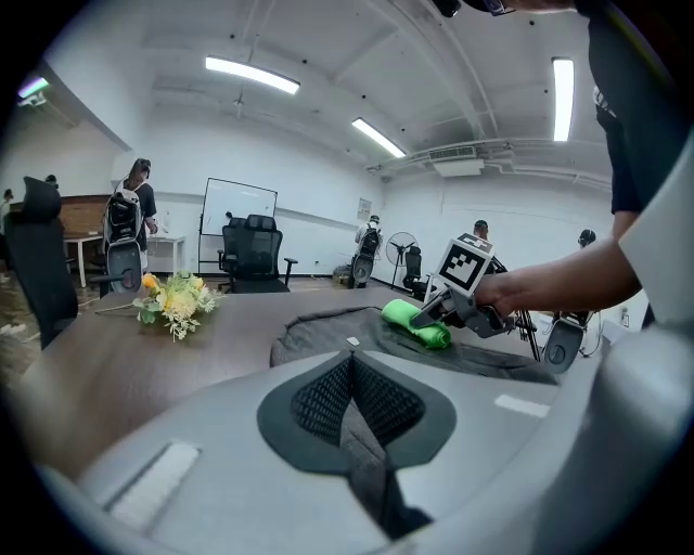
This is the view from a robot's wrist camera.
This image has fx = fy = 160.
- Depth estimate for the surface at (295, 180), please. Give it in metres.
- It's about 2.90 m away.
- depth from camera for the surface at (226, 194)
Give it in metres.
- Somewhere near 2.07 m.
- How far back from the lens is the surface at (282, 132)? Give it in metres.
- 2.46 m.
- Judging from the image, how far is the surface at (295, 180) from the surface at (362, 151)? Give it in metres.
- Around 1.73 m.
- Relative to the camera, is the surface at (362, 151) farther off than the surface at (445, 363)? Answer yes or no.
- yes
